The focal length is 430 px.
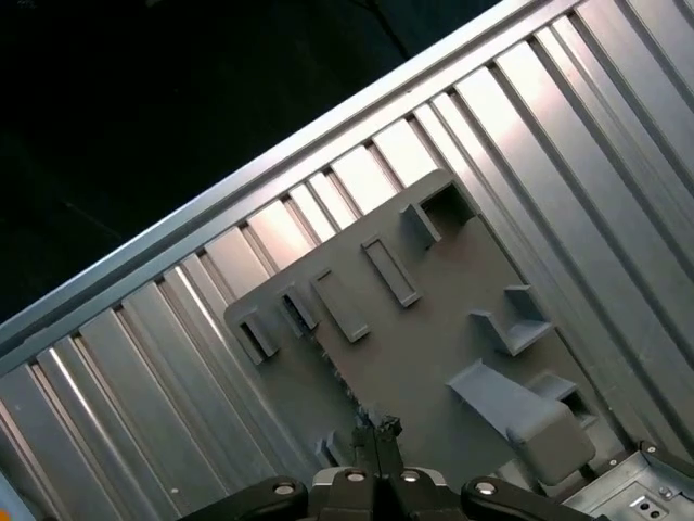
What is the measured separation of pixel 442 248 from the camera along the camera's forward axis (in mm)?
334

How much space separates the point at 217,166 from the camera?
1139mm

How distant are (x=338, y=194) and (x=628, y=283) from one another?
241mm

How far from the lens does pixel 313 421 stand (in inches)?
12.93

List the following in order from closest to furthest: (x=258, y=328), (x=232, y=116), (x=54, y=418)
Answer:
(x=258, y=328), (x=54, y=418), (x=232, y=116)

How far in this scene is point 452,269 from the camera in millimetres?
334

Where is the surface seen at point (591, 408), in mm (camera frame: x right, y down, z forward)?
(169, 98, 292)

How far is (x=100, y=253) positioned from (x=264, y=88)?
0.618 meters

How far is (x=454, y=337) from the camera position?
33.1 cm

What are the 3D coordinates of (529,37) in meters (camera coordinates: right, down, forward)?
(0.152, -0.189, 0.351)

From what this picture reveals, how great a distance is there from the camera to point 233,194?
1.123ft

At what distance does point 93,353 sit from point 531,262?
35.4 centimetres

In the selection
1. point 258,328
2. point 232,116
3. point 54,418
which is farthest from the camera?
point 232,116

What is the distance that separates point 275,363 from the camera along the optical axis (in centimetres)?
33.0

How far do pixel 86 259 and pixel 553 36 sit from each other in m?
1.168

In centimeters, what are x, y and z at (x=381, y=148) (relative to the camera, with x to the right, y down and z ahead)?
(2.9, -9.5, 34.5)

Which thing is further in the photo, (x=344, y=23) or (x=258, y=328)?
(x=344, y=23)

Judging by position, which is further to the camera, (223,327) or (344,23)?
(344,23)

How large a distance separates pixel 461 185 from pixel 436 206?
42 millimetres

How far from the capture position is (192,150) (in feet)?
3.751

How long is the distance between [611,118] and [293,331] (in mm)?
307

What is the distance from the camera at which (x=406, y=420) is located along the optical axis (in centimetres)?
32.8

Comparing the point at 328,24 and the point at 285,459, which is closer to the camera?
the point at 285,459
